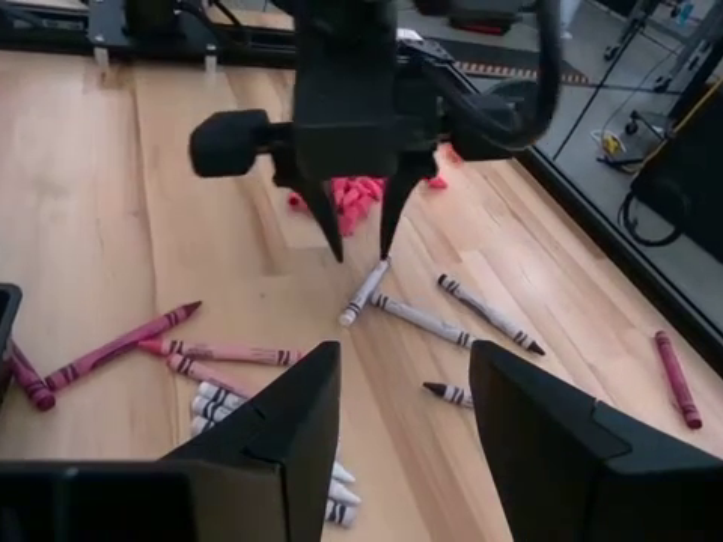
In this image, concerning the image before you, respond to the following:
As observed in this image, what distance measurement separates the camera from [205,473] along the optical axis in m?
0.035

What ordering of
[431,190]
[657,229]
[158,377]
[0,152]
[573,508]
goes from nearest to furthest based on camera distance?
[573,508] → [158,377] → [0,152] → [431,190] → [657,229]

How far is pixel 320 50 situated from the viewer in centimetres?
24.8

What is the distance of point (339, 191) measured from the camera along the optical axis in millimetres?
413

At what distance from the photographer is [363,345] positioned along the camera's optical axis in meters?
0.313

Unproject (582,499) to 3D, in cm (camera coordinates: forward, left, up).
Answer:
(6.2, -2.9, -3.0)

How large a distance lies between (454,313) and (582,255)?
0.551 feet

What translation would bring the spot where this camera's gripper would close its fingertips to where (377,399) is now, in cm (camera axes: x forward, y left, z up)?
(17.8, 0.2, -5.7)

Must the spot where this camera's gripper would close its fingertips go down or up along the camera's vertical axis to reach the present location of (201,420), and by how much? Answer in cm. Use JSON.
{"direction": "down", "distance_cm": 5.7}

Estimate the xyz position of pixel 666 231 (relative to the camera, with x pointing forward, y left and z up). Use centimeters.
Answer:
(218.1, -138.4, 18.1)

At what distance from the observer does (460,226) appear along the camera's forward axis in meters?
0.433

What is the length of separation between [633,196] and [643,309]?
7.163 feet

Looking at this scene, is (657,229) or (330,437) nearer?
(330,437)

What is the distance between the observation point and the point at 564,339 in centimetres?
35.8

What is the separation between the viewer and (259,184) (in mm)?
410

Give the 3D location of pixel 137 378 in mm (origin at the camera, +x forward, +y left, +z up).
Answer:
(262, 121, -58)

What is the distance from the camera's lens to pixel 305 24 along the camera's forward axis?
246 millimetres

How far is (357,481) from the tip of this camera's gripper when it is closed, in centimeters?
16.6

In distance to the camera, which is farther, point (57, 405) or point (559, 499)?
point (57, 405)

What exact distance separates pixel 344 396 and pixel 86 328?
152mm

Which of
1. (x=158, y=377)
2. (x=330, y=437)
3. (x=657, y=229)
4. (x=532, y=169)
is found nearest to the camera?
(x=330, y=437)

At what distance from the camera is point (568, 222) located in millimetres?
476

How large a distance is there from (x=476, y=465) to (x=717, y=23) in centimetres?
389.4

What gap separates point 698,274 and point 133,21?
2241 millimetres

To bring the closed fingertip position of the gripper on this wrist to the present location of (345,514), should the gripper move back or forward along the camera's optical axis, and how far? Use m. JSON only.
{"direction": "forward", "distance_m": 0.122}

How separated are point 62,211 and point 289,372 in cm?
32.6

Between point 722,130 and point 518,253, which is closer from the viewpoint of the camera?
point 518,253
